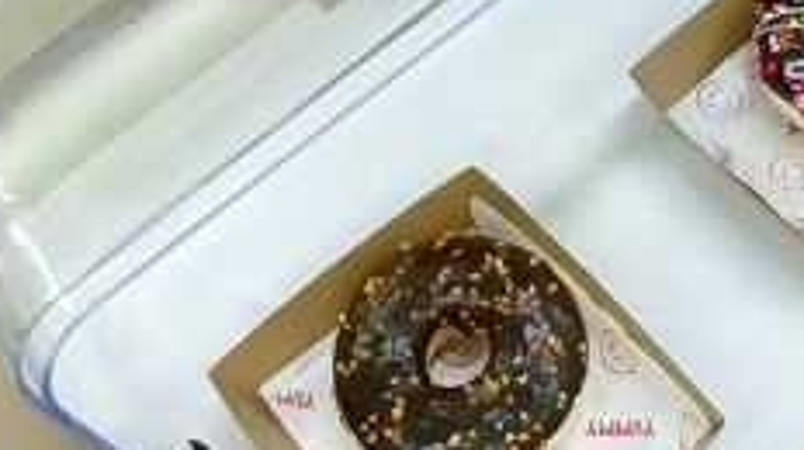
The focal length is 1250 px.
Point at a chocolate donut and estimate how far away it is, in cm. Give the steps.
Location: (462, 282)
Edge pixels: (350, 304), (567, 413)
Span in pixels = sqrt((567 - 350)^2 + (413 - 304)^2) = 243 px
True span: about 8.9 cm
Distance = focal length * true span / span in pixels = 1250 * 8.9 / 243 = 45.8 cm
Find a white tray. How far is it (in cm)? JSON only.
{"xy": [507, 81], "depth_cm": 52.8}
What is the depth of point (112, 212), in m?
0.310
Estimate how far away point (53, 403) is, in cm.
30.9
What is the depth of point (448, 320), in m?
0.445
